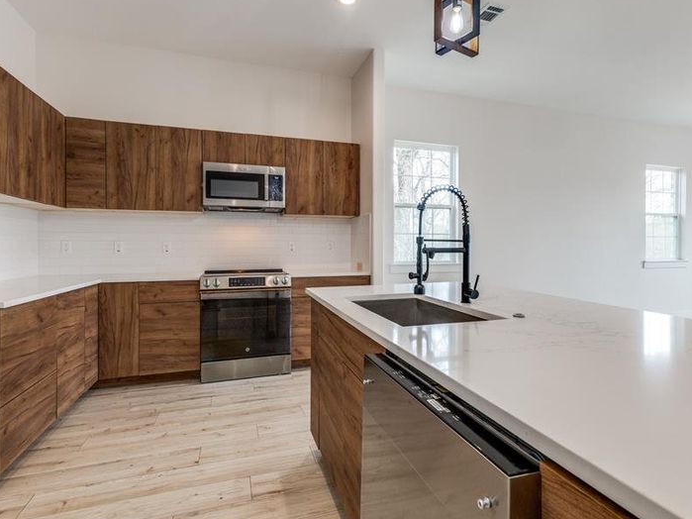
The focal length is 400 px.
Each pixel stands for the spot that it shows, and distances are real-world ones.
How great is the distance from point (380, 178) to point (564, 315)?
8.57ft

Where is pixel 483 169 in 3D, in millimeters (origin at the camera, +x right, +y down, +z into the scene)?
(1782, -1159, 5002)

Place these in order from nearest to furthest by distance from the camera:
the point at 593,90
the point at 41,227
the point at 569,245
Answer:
1. the point at 41,227
2. the point at 593,90
3. the point at 569,245

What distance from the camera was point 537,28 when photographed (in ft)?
10.7

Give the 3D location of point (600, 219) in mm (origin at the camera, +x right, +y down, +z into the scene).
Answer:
(3704, -585, 5567)

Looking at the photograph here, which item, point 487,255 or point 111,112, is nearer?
point 111,112

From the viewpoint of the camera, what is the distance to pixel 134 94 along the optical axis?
12.4 ft

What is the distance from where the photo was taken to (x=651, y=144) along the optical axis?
5.86 m

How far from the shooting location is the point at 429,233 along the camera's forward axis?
481cm

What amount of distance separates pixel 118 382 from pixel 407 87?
423 centimetres

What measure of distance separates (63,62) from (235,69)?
1.46m

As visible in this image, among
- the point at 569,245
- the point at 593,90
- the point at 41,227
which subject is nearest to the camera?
the point at 41,227

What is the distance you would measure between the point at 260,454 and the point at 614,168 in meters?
6.07

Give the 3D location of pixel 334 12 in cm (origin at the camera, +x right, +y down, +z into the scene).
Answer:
(-9, -197, 312)

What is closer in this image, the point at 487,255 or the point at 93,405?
the point at 93,405

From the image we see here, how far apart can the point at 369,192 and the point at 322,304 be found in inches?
81.0

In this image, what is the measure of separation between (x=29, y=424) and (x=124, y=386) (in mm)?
1213

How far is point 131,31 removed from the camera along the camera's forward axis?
348cm

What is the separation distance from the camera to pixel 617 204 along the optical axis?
222 inches

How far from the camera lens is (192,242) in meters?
3.92

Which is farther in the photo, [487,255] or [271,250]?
[487,255]

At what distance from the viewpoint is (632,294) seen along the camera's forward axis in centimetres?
576

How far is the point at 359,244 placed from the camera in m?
4.10
